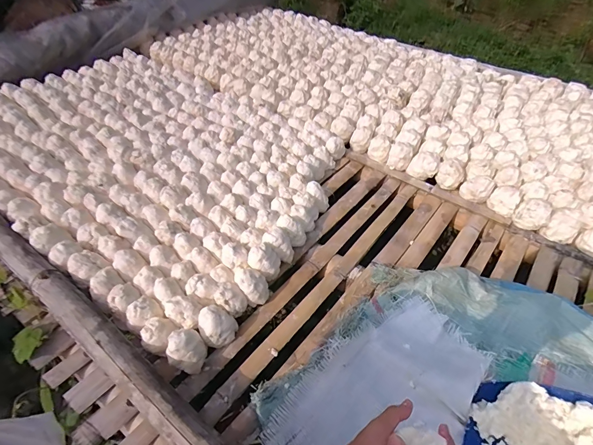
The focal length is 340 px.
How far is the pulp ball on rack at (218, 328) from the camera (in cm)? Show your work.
Opposite edges: (216, 305), (216, 348)
Physical size ≈ 9.0 cm
Size in the image = 348 - 305 = 43 px
Distance = focal length · physical size / size in the image = 340 · 9.0 / 43 = 71.2 cm
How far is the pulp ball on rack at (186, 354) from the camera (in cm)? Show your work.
Opposite edges: (188, 329), (188, 373)
Physical size ≈ 8.8 cm
Size in the image = 373 - 329 = 44 px
Distance = focal length · physical size / size in the image = 340 · 8.8 / 44 = 68.0 cm
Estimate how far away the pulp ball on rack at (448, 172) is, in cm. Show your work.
Opposite edges: (449, 158), (449, 190)
Physical size ≈ 10.3 cm
Size in the image = 190 - 158 = 32 px
Distance = focal length · physical size / size in the image = 340 · 10.3 / 32 = 109.4 cm
